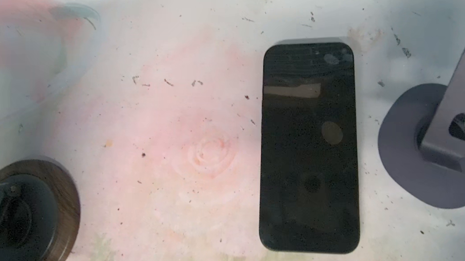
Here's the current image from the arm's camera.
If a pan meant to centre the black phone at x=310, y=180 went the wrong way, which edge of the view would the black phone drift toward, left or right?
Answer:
Right.
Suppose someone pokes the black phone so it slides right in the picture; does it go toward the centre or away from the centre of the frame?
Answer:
Away from the centre.
